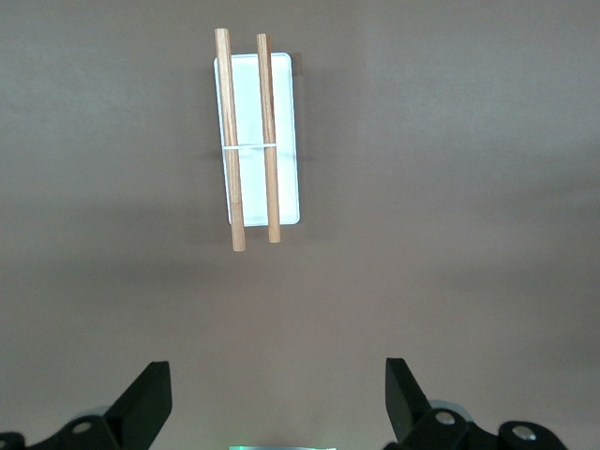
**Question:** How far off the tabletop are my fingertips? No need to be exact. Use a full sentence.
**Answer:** The fingertips are 392 millimetres off the tabletop.

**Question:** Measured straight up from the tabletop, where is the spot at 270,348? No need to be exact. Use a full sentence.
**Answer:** Measured up from the tabletop, the spot at 270,348 is at 0 millimetres.

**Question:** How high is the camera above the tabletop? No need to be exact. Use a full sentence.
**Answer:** The lens's height over the tabletop is 538 millimetres.

